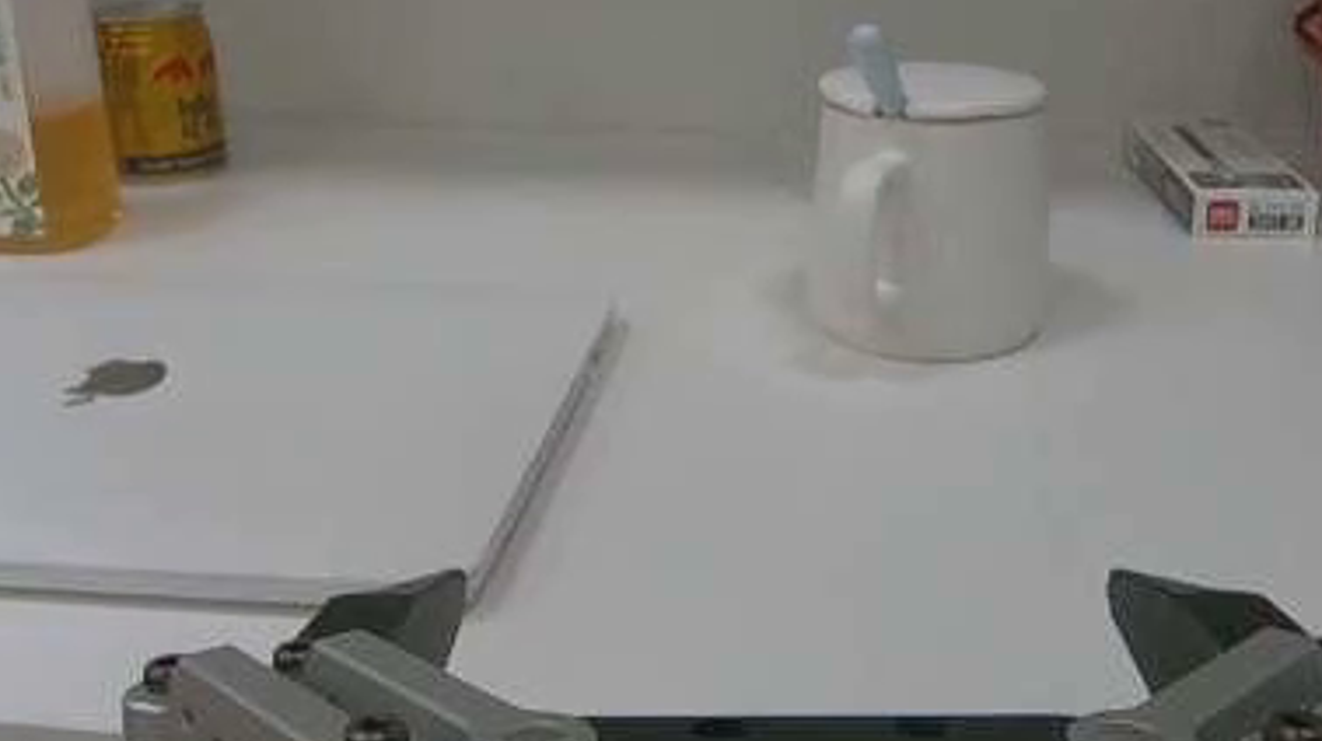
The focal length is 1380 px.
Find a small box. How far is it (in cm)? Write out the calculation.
Location: (1208, 166)
Opposite edges: (1141, 180), (1306, 180)
Size in pixels = 1306 - 1141 = 165 px
True size ≈ 8.0 cm
Depth = focal length · true size / size in pixels = 1380 · 8.0 / 165 = 66.9 cm
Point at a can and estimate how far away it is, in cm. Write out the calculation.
Location: (159, 54)
Opposite edges: (150, 2), (171, 172)
Size in pixels = √((171 - 150)² + (172 - 2)²) = 171 px
True size ≈ 8.9 cm
Depth = focal length · true size / size in pixels = 1380 · 8.9 / 171 = 71.8 cm
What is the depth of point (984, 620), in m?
0.352
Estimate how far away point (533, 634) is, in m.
0.347
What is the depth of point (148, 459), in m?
0.414
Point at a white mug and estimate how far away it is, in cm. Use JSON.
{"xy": [928, 270], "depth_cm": 49.2}
